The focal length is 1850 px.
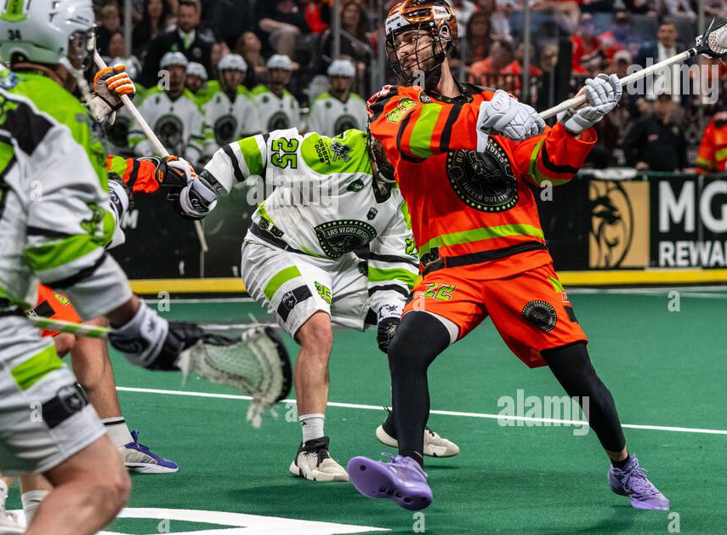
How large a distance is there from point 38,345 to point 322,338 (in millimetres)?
3778

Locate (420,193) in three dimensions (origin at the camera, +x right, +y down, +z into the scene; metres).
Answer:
(0.24, -0.31, 7.66)

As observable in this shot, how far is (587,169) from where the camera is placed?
1894cm

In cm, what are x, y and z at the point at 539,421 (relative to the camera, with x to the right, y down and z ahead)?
(95, 83, 1006)

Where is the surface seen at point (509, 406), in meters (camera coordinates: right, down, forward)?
(0.84, 0.80, 10.65)

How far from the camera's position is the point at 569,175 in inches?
289

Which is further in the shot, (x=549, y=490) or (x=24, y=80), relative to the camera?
(x=549, y=490)

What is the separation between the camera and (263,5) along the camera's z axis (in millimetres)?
17214

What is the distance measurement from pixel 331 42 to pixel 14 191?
1267 cm

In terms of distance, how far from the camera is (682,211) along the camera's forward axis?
62.5 feet

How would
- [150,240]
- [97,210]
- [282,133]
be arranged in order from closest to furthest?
[97,210], [282,133], [150,240]

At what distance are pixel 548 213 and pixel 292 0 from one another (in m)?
3.38

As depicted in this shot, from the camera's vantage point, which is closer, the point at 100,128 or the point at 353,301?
the point at 100,128

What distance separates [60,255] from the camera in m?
4.81

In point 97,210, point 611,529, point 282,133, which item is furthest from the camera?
point 282,133

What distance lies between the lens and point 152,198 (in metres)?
16.6

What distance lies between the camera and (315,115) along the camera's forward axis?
1703 cm

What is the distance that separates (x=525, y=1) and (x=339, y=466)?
35.3 feet

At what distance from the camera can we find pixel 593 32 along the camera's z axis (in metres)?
19.5

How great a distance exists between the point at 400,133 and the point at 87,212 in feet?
8.78

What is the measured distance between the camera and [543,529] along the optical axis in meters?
7.10

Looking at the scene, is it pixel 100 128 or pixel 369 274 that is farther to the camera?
pixel 369 274

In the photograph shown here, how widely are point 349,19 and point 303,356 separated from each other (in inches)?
357
